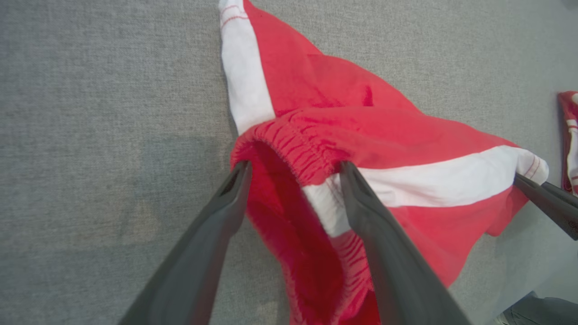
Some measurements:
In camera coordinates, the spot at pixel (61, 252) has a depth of 10.2 centimetres.
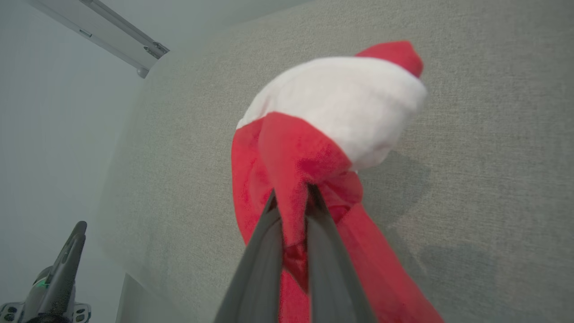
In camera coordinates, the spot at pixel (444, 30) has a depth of 20.1 centimetres.
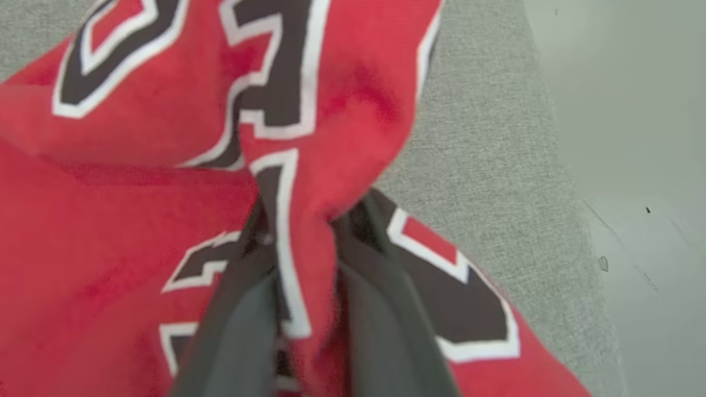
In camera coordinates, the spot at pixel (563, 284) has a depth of 21.7 centimetres.
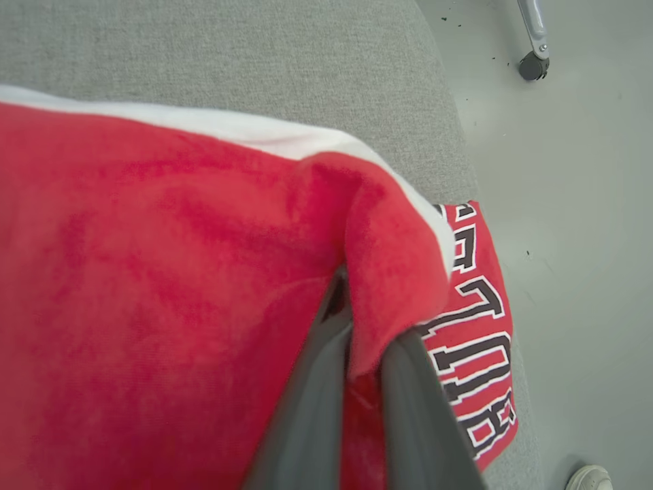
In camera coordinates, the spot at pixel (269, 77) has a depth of 19.0 centimetres.
